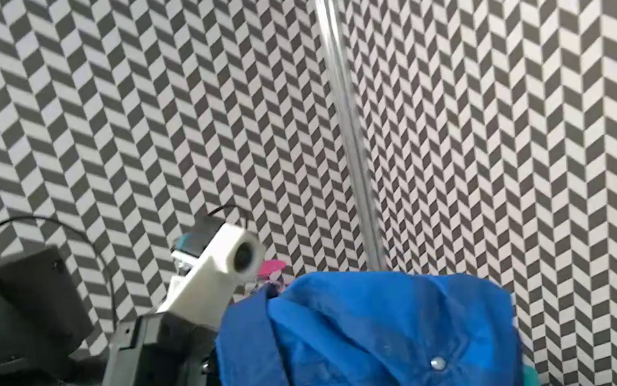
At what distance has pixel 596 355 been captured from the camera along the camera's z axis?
51.1 cm

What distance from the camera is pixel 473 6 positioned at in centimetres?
55.8

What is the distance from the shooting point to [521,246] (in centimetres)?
57.7

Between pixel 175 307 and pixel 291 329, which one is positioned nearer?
pixel 291 329

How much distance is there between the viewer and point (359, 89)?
0.823 meters

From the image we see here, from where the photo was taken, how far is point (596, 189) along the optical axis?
1.536 ft

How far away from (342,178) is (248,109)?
0.731 ft

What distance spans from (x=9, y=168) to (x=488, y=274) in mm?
691

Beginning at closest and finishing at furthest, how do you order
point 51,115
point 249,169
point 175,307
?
point 175,307 < point 51,115 < point 249,169

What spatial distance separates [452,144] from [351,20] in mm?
291

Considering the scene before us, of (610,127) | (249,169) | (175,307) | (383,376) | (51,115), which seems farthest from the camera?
(249,169)

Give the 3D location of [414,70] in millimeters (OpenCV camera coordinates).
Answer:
(172, -176, 682)

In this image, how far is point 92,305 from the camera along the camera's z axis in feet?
2.206

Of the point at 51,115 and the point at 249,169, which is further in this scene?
the point at 249,169

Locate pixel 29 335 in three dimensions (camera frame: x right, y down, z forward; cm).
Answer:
(-16.6, 8.2, 27.6)

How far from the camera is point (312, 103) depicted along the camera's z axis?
2.726ft

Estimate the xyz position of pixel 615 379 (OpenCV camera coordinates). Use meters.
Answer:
(0.405, 0.229, 0.496)

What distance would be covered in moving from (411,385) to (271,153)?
0.619 m

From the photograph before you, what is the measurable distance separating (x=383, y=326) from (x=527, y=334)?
19.58 inches

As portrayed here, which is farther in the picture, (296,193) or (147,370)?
(296,193)

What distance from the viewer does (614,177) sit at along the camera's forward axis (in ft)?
1.468

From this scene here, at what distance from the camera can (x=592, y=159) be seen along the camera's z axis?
46.4 centimetres

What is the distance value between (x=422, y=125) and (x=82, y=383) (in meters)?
0.577
